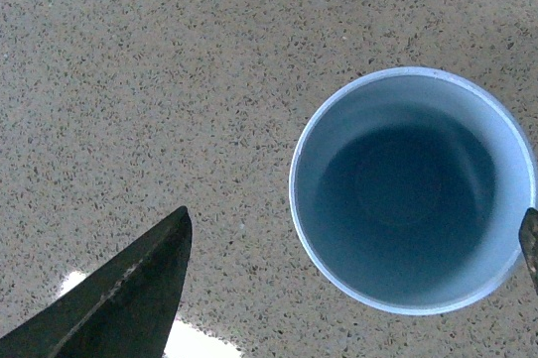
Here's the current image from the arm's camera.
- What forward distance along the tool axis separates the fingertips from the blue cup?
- 10.5 centimeters
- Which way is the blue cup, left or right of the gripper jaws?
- Right
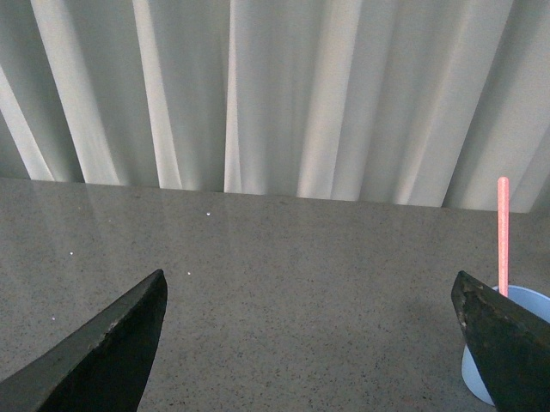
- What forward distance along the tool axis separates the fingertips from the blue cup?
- 16.7 centimeters
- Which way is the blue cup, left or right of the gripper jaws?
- Right
